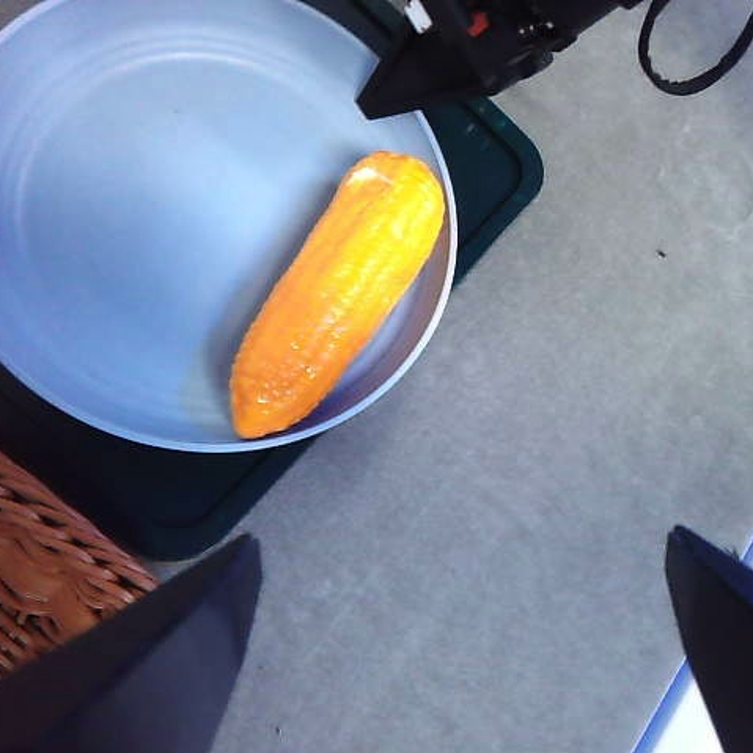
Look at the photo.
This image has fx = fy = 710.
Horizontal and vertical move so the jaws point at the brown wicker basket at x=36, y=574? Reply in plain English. Aligning the claw with the brown wicker basket in the gripper frame takes 14.6 centimetres to the left and 7.6 centimetres down.
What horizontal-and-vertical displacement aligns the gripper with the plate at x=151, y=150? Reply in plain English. The gripper is lined up with the plate once it moves 14.1 centimetres to the left and 5.4 centimetres up.
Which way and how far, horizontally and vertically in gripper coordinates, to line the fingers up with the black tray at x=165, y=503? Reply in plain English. In the tool frame, pointing the fingers straight at the black tray at x=165, y=503 calls for a shift of 12.3 centimetres to the left and 7.9 centimetres down.
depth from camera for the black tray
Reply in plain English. The range from the camera to the black tray is 29.1 centimetres.
